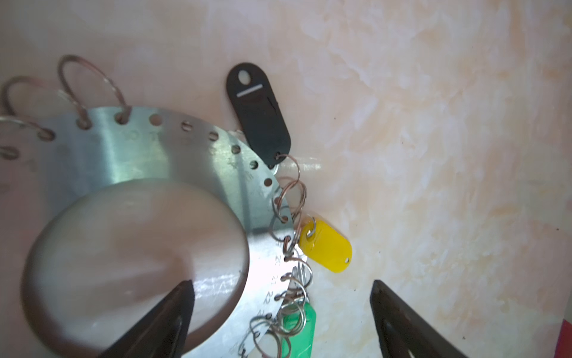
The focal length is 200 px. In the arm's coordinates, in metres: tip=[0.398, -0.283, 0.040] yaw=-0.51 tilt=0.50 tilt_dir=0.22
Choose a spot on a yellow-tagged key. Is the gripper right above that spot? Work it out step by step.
Yellow-tagged key: pixel (324, 245)
Spot straight below the gripper: (264, 264)
Error right in the picture ≈ 0.040 m
Error up in the picture ≈ 0.004 m
Picture right, in the arm's axes = (cos(yaw), sin(yaw)) = (cos(-0.51), sin(-0.51)) = (0.873, -0.488)
Picture up, in the arm's axes = (-sin(yaw), cos(yaw)) = (0.488, 0.873)
Move = error right · picture right + error up · picture up = 0.040 · (0.873, -0.488) + 0.004 · (0.488, 0.873) = (0.037, -0.016) m
Target = tip + move = (0.398, -0.283) + (0.037, -0.016) = (0.435, -0.299) m
Distance to move = √(0.037² + (-0.016)²) = 0.040 m
Lined up (within 0.02 m)? 0.040 ≥ 0.02, so no
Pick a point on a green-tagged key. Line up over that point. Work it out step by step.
Green-tagged key: pixel (302, 341)
Spot straight below the gripper: (264, 264)
Error right in the picture ≈ 0.026 m
Error up in the picture ≈ -0.057 m
Picture right, in the arm's axes = (cos(yaw), sin(yaw)) = (cos(-0.51), sin(-0.51)) = (0.873, -0.488)
Picture up, in the arm's axes = (-sin(yaw), cos(yaw)) = (0.488, 0.873)
Move = error right · picture right + error up · picture up = 0.026 · (0.873, -0.488) + (-0.057) · (0.488, 0.873) = (-0.005, -0.062) m
Target = tip + move = (0.398, -0.283) + (-0.005, -0.062) = (0.393, -0.345) m
Distance to move = √((-0.005)² + (-0.062)²) = 0.062 m
Lined up to begin with (within 0.02 m)? 0.062 ≥ 0.02, so no
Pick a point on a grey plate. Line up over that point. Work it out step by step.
Grey plate: pixel (62, 169)
Spot straight below the gripper: (264, 264)
Error right in the picture ≈ -0.081 m
Error up in the picture ≈ 0.054 m
Picture right, in the arm's axes = (cos(yaw), sin(yaw)) = (cos(-0.51), sin(-0.51)) = (0.873, -0.488)
Picture up, in the arm's axes = (-sin(yaw), cos(yaw)) = (0.488, 0.873)
Move = error right · picture right + error up · picture up = -0.081 · (0.873, -0.488) + 0.054 · (0.488, 0.873) = (-0.044, 0.087) m
Target = tip + move = (0.398, -0.283) + (-0.044, 0.087) = (0.354, -0.196) m
Distance to move = √((-0.044)² + 0.087²) = 0.097 m
Lined up to begin with (within 0.02 m)? 0.097 ≥ 0.02, so no
